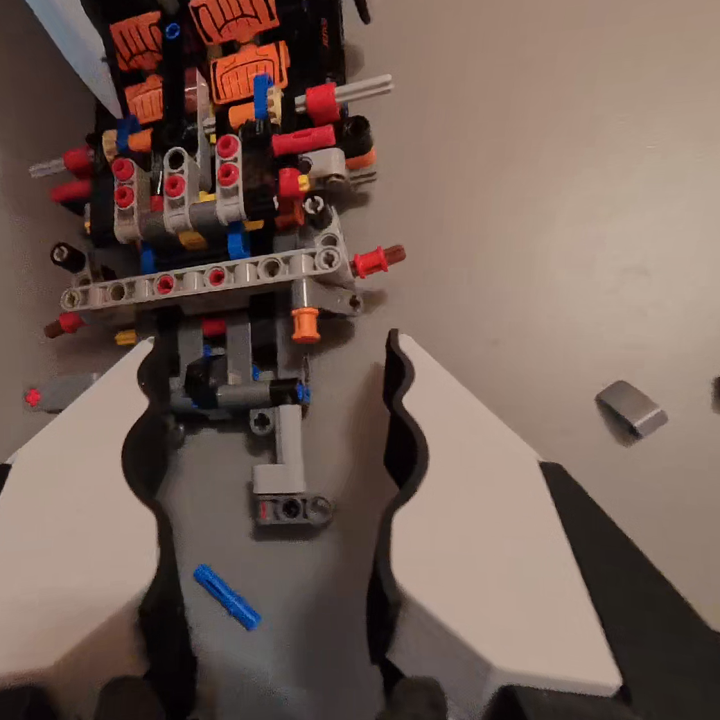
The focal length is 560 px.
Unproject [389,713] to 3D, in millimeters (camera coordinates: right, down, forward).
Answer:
(2, 37, 57)

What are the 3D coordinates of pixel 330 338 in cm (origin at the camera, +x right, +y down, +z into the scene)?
(-1.1, -0.6, 17.3)

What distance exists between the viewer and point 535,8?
0.611ft

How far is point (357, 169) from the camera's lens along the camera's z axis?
0.172 metres

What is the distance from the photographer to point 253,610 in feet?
0.510

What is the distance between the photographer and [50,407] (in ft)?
0.552

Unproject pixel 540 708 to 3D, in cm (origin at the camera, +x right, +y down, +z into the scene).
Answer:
(1.8, 3.7, 6.0)

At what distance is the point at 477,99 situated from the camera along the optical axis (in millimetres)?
183

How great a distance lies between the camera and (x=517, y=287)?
17.0 cm

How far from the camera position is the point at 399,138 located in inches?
7.22

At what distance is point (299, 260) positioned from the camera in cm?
14.5

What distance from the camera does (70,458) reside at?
8.4cm
